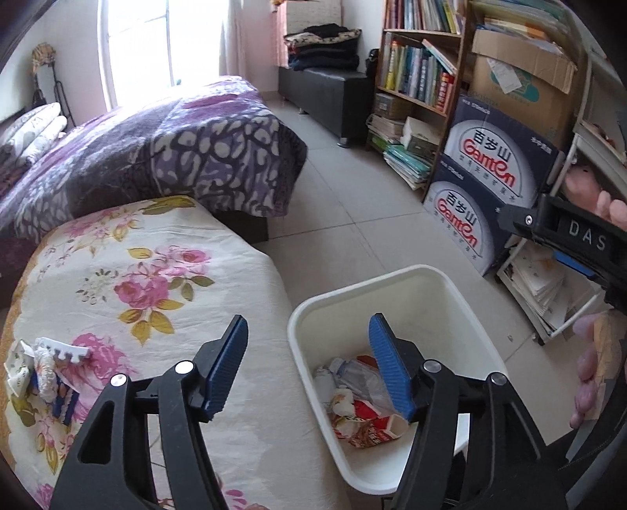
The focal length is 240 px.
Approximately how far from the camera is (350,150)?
116.5 cm

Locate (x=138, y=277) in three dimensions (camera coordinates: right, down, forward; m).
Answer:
(-0.231, 0.024, 0.268)

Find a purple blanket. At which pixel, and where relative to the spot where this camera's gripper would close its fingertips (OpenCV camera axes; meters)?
(165, 145), offset (-0.301, -0.274, 0.269)

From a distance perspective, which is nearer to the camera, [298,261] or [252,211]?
[252,211]

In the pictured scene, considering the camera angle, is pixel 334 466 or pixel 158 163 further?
pixel 158 163

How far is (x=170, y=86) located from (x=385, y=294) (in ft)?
8.817

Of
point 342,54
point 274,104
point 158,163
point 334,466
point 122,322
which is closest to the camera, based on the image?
point 334,466

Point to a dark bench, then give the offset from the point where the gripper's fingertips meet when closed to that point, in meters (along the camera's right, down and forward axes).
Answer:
(325, 90), offset (0.092, -0.948, 0.942)

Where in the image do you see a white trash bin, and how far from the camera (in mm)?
(459,301), 269 mm

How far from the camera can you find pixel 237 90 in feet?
2.308

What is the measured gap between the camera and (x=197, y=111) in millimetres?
509

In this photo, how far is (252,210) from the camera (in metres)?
0.487

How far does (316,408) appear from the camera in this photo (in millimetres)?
187

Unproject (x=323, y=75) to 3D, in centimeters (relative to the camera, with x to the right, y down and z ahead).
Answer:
(8.1, -99.8, 102.9)

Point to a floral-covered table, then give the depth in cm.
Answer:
(165,283), 26.8 cm

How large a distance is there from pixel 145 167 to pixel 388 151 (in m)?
0.891

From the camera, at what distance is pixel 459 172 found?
0.630 metres

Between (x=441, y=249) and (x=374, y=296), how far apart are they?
0.551 metres

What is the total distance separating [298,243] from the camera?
69.9 centimetres

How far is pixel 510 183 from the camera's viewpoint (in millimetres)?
469

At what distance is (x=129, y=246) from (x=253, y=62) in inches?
92.16

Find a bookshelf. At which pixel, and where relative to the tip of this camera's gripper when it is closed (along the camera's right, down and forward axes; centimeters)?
(419, 67), offset (44.6, -80.8, 52.9)
